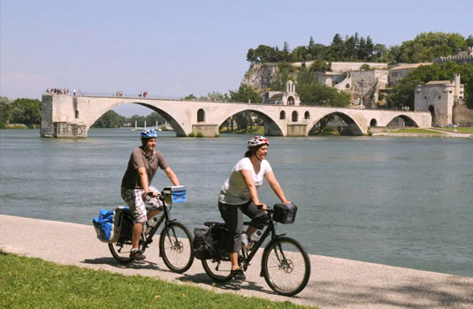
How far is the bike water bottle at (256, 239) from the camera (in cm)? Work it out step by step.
Endpoints: (262, 232), (248, 248)
Actual size ≈ 22.0 cm
Apparent size = √((262 − 248)² + (248 − 232)²) = 21 px
Focal length ≈ 650 px
Depth = focal length × actual size ÷ apparent size = 650 × 22.0 ÷ 21 = 681.0 cm
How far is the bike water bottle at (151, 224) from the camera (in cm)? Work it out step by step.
Endpoints: (157, 217), (144, 231)
Actual size ≈ 21.6 cm
Apparent size = √((157 − 144)² + (231 − 217)²) = 19 px
Depth = focal length × actual size ÷ apparent size = 650 × 21.6 ÷ 19 = 738.9 cm
